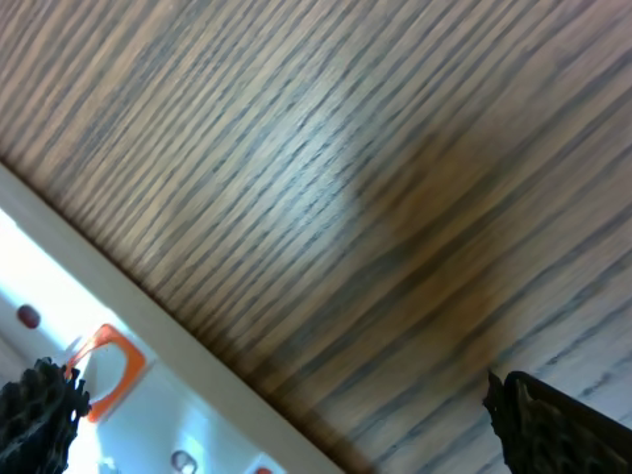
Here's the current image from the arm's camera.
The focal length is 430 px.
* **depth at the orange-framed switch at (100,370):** 10.6 cm
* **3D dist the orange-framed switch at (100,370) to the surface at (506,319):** 10.3 cm
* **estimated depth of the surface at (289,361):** 12.0 cm
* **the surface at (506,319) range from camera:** 10.9 cm
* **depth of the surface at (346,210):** 11.2 cm
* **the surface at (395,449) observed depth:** 11.8 cm
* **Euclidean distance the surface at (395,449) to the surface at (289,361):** 3.8 cm
